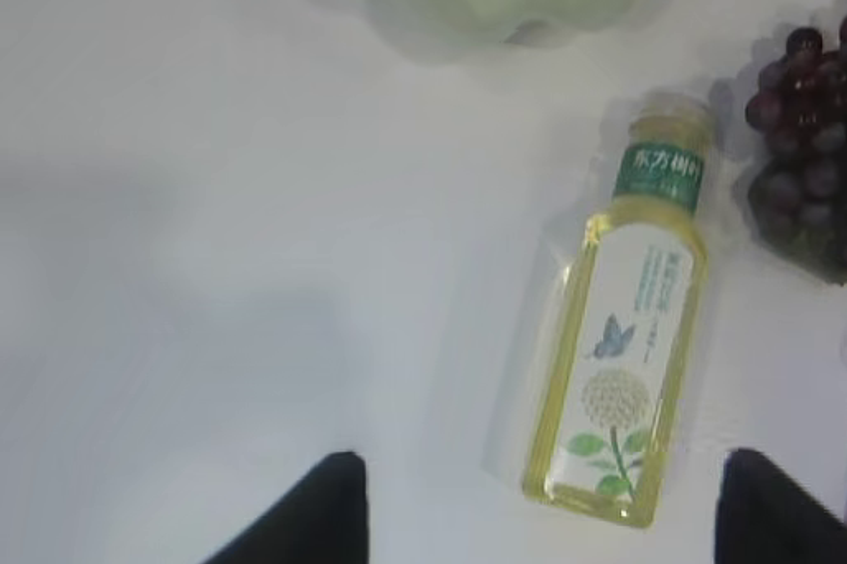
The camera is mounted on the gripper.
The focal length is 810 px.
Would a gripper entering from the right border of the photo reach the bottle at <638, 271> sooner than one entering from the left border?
Yes

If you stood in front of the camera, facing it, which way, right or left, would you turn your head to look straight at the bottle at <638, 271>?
Left

